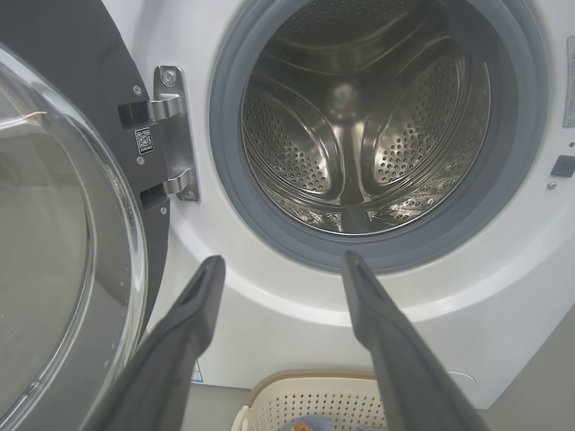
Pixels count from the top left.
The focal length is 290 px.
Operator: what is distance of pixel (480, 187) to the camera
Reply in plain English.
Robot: The distance from the camera to pixel (480, 187) is 30.9 cm.
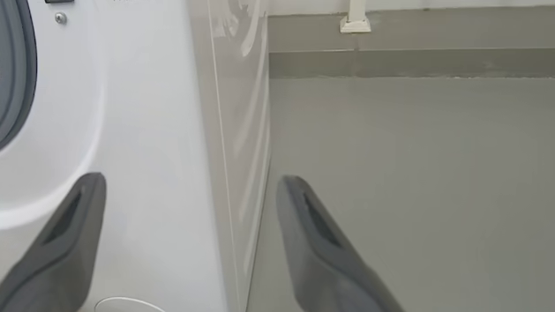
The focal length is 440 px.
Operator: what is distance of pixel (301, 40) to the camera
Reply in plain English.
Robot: The distance from the camera to pixel (301, 40) is 103.5 cm.
